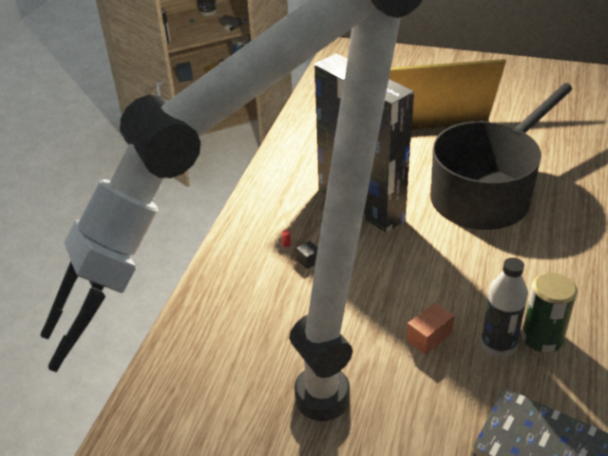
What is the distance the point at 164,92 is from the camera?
2702 mm

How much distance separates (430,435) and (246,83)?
62.3 cm

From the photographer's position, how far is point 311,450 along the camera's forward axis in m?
1.134

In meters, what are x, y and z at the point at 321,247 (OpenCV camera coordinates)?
(0.022, 0.025, 1.000)

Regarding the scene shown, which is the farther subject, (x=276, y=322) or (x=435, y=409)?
(x=276, y=322)

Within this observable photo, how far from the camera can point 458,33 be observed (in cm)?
198.6

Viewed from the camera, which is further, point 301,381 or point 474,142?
point 474,142

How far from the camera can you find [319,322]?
106.2cm

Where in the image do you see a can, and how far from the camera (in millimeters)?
(548, 312), 1194 millimeters

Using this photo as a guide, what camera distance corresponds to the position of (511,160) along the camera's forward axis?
1.577m

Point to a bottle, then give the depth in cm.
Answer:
[504,310], 118.3 cm

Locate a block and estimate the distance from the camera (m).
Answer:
(429, 328), 1.247 m

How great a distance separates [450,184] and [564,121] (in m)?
0.456

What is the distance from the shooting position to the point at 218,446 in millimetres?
1145

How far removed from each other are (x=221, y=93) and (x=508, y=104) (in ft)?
3.820

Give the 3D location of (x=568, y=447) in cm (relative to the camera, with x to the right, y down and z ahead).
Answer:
(37.1, 30.8, 110.4)

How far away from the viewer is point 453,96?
5.448 feet

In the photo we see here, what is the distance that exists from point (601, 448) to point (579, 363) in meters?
0.169

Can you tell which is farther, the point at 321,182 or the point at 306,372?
the point at 321,182

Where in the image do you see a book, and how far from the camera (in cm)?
(539, 431), 112.5 cm

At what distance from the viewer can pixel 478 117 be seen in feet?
5.671
